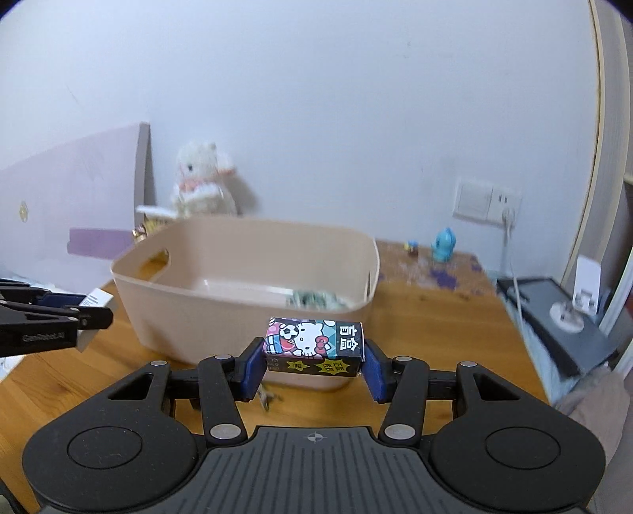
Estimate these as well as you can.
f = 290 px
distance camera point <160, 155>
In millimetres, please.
Relative to the camera, point <160, 155> sits at a depth of 661 millimetres.

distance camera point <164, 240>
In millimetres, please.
Relative to the camera, point <164, 240> sits at a depth of 382 millimetres.

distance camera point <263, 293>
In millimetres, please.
Relative to the camera, point <263, 293> sits at a depth of 446 millimetres.

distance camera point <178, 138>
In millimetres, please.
Relative to the camera, point <178, 138> sits at a depth of 634 millimetres.

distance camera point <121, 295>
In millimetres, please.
Relative to the camera, point <121, 295> sits at a depth of 270 millimetres.

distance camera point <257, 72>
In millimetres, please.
Relative to the camera, point <257, 72> sits at a depth of 534 millimetres.

